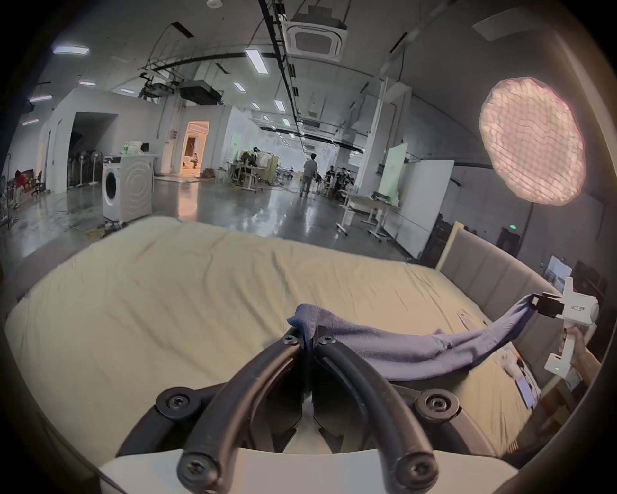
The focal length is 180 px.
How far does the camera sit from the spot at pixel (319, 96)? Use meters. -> 5.756
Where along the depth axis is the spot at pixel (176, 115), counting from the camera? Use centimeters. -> 445.6
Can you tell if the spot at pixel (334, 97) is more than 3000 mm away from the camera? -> yes
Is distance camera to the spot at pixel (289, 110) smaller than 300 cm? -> no
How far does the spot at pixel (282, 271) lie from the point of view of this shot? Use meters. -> 0.666
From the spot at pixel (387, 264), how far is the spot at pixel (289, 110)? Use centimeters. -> 752.5
